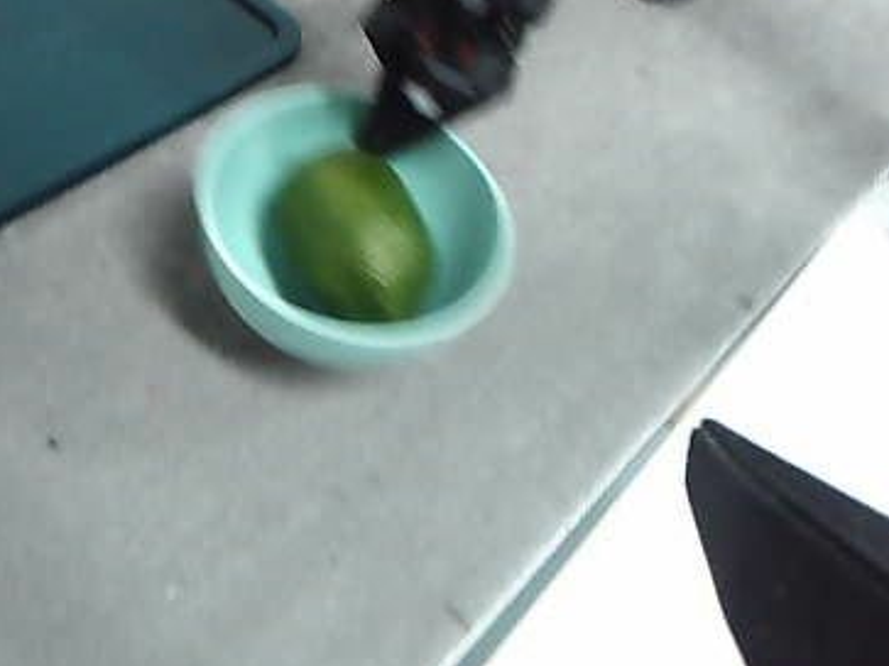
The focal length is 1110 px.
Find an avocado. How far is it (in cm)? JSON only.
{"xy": [356, 233], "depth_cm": 44.8}
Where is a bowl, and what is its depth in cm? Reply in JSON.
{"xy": [459, 312], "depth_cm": 42.9}
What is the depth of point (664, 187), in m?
0.571
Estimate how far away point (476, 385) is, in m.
0.469
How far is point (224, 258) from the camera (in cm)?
42.1
